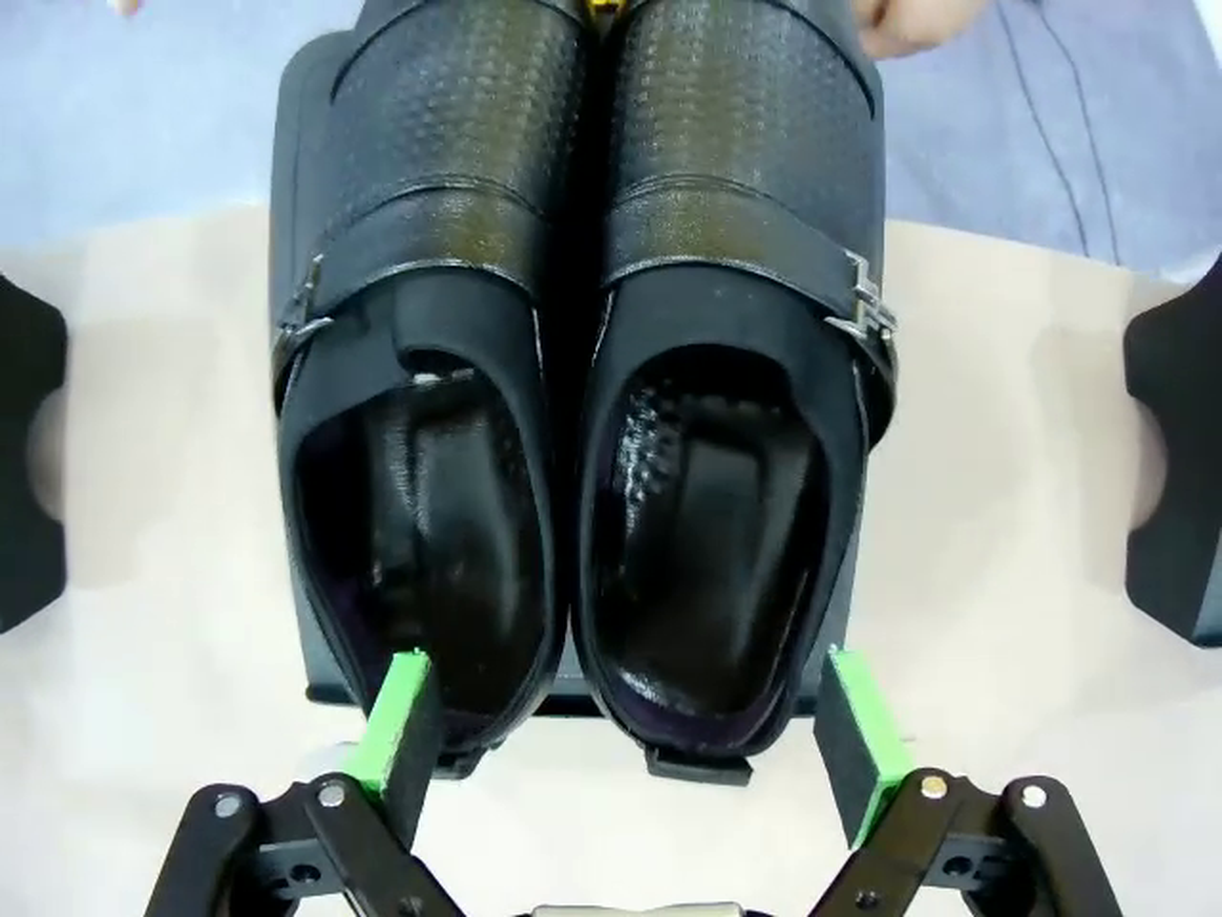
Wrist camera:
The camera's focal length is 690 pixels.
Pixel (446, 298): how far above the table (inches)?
7.2 inches
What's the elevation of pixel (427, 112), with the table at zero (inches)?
6.6 inches
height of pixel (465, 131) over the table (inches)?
6.7 inches
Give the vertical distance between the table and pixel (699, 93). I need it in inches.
6.5 inches
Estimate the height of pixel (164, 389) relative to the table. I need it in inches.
0.0 inches
